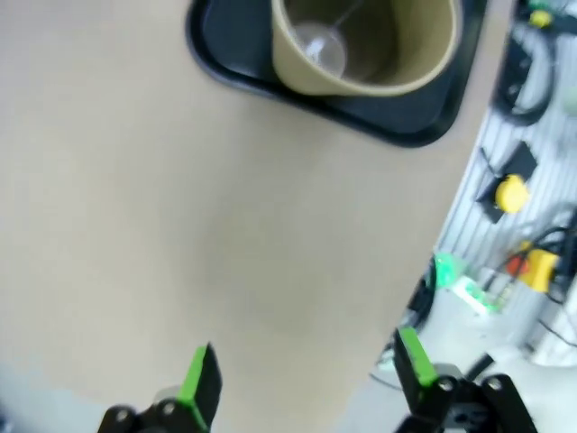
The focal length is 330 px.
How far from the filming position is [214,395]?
112 mm

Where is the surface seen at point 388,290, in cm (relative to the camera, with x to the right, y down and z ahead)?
(10.9, 7.3, 34.0)

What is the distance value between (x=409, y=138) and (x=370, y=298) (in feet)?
0.559

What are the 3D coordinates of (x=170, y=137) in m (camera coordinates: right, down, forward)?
(-0.102, -0.074, 0.269)

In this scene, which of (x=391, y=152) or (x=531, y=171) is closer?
(x=391, y=152)

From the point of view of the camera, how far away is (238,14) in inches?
9.50

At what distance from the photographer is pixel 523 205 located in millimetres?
497

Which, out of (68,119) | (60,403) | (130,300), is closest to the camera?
(68,119)

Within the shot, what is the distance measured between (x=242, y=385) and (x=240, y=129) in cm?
28.7

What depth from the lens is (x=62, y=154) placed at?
0.848 ft

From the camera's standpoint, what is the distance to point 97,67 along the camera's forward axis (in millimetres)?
239

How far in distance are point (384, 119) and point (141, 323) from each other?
321 mm

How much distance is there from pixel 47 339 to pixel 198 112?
0.331 m

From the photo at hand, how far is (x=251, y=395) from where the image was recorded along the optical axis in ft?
1.196

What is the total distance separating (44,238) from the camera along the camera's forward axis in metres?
0.279

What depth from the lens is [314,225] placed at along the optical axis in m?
0.309

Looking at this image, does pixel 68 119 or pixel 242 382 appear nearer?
pixel 68 119

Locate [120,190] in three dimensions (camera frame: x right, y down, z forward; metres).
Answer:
(-0.154, -0.029, 0.277)

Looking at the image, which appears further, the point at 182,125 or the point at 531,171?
the point at 531,171

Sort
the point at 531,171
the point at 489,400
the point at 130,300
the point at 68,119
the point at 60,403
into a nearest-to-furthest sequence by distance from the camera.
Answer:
the point at 489,400
the point at 68,119
the point at 130,300
the point at 60,403
the point at 531,171

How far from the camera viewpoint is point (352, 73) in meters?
0.267

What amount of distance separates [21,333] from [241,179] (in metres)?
0.353

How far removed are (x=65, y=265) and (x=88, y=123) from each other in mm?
151
